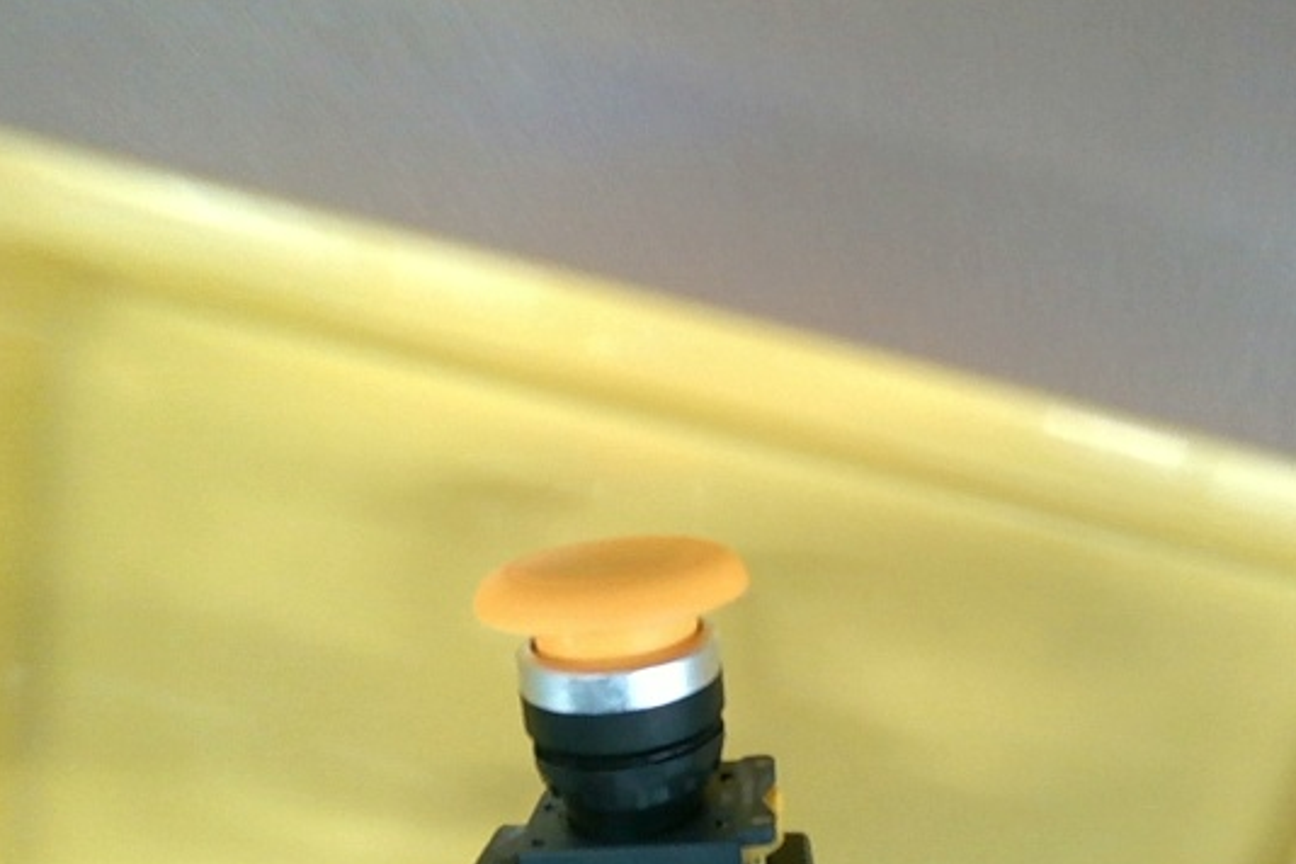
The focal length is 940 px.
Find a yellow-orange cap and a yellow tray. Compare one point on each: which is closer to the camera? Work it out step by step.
Yellow-orange cap: pixel (612, 603), depth ≈ 12.8 cm
Yellow tray: pixel (1115, 700), depth ≈ 20.5 cm
Compare the depths: 12.8 < 20.5
Closer to the camera: yellow-orange cap
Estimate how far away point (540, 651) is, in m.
0.135
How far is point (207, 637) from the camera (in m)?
0.195
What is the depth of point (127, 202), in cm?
14.8
